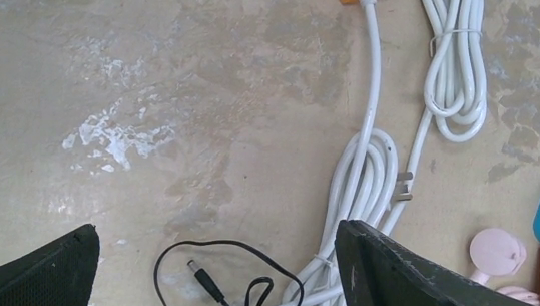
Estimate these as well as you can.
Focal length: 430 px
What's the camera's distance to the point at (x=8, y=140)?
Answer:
28.5 centimetres.
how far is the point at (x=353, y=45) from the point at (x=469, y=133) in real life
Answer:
11.6 centimetres.
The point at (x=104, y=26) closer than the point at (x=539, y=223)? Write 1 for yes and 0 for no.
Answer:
1
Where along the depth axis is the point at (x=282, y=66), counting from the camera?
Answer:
33.8 centimetres.
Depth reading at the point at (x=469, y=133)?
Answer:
34.9 centimetres.
